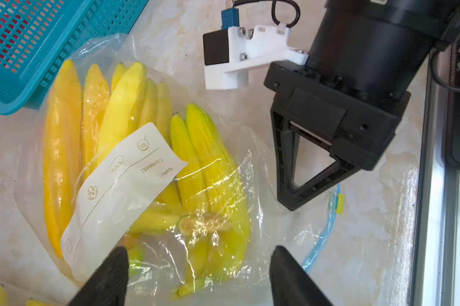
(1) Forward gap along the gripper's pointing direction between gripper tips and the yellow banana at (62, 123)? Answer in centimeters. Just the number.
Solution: 13.3
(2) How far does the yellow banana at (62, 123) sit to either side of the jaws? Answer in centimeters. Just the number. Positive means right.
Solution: -12.4
